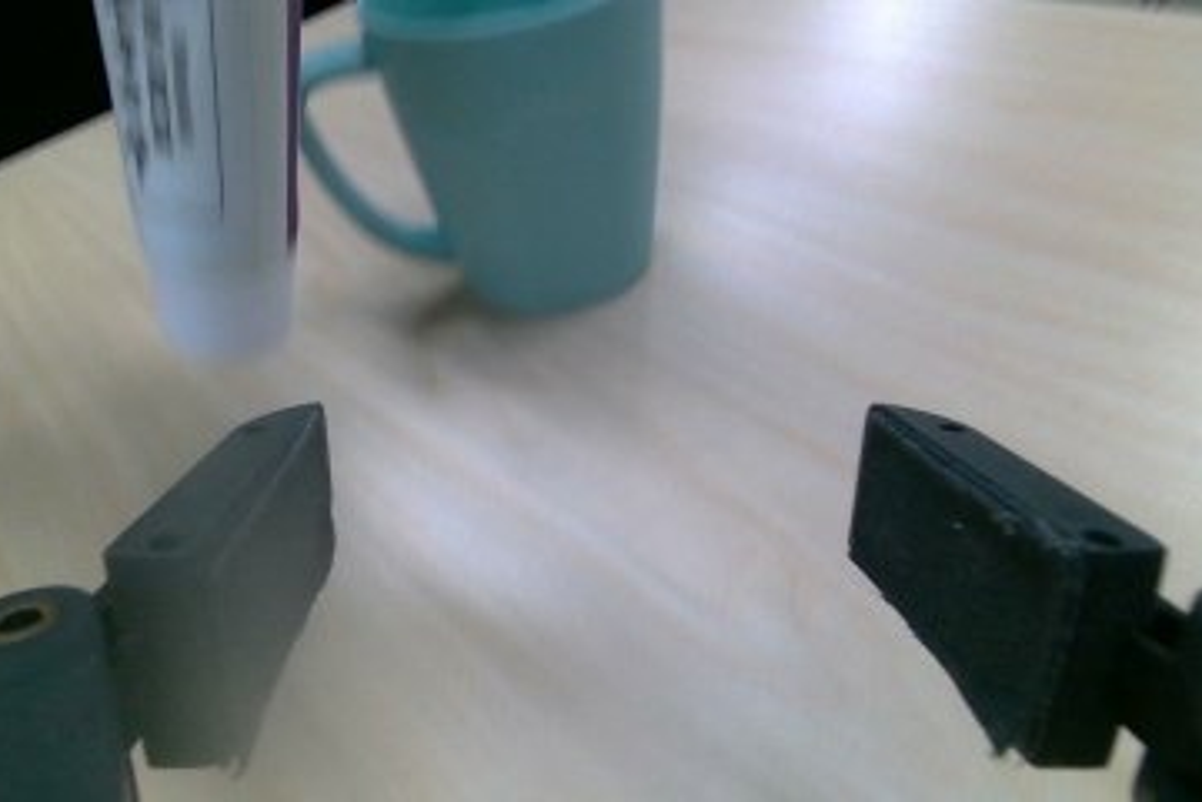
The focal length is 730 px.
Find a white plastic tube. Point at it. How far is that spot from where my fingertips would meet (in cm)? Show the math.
Where the fingertips would meet: pixel (587, 442), depth ≈ 11.2 cm
White plastic tube: pixel (198, 55), depth ≈ 12.0 cm
Forward = object depth - fingertip depth = 12.0 - 11.2 = 0.8 cm
Right of the fingertips ≈ -6.4 cm
Down from the fingertips ≈ -6.4 cm
Straight-line distance = sqrt(forward^2 + right^2 + down^2) = sqrt(0.8^2 + (-6.4)^2 + (-6.4)^2) = 9.1 cm
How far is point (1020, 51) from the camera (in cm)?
32.3
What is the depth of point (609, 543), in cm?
18.8
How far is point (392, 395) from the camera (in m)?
0.240
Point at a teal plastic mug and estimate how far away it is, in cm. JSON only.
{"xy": [522, 78], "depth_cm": 18.6}
